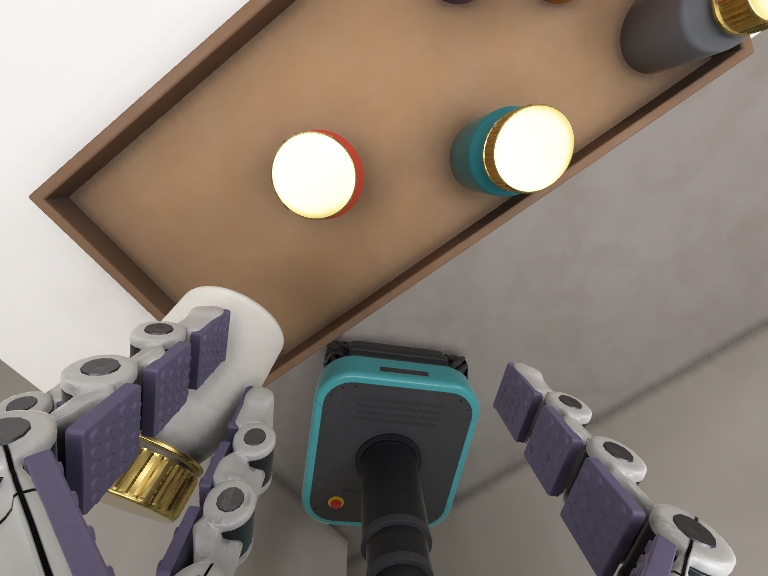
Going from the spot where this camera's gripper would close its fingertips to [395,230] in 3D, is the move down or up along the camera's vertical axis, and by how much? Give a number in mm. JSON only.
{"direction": "up", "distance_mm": 79}

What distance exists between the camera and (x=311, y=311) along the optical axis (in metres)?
0.313

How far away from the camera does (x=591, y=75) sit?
26.6 cm

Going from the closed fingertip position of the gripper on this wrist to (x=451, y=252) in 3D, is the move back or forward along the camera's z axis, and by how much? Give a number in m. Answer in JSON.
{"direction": "forward", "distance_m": 0.132}

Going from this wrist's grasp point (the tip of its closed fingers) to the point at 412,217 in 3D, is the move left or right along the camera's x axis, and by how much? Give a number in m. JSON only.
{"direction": "right", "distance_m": 0.030}

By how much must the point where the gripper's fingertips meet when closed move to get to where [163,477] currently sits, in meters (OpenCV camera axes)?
(-0.071, 0.036, -0.026)

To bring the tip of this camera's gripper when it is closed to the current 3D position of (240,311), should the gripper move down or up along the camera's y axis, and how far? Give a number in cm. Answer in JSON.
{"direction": "up", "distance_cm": 2.0}

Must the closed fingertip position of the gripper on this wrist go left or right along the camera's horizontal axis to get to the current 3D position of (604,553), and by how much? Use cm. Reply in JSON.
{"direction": "right", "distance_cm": 6.1}

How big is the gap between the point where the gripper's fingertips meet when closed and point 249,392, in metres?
0.053

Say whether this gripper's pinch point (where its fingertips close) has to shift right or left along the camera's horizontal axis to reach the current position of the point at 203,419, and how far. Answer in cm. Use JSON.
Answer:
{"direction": "left", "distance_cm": 6.4}

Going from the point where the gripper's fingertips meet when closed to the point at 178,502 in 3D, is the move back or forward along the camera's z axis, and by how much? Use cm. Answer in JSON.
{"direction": "back", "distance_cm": 2.0}

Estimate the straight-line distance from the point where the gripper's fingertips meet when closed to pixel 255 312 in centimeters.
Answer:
6.1

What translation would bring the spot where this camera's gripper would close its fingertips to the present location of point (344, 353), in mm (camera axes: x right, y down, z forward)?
(-113, 167, 896)

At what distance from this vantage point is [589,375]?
125.9 centimetres

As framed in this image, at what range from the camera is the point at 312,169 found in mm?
192

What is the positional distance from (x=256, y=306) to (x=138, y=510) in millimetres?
88

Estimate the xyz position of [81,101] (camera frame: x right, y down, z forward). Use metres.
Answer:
(-0.222, -0.137, 0.255)

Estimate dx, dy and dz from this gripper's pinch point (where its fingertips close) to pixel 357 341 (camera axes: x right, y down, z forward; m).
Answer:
(-0.079, 0.141, 0.963)

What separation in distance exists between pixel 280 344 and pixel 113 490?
0.084 meters

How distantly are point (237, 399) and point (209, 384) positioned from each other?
0.015m
